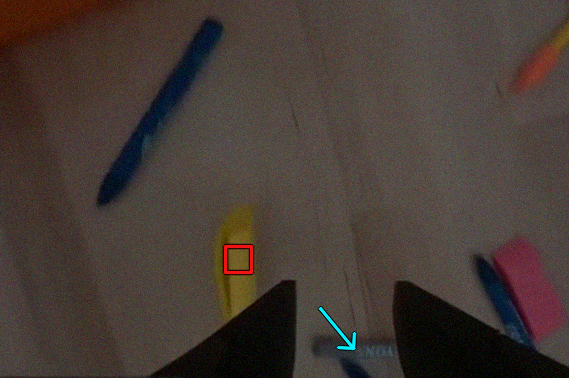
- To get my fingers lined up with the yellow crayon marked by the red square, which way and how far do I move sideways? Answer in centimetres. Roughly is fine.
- Left by 4 centimeters.
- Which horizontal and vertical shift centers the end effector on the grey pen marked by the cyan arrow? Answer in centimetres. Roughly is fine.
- Right by 1 centimeter, down by 6 centimeters.
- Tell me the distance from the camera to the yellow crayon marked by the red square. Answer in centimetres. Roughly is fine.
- 17 centimeters.
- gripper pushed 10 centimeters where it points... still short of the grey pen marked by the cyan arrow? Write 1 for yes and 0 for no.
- 0
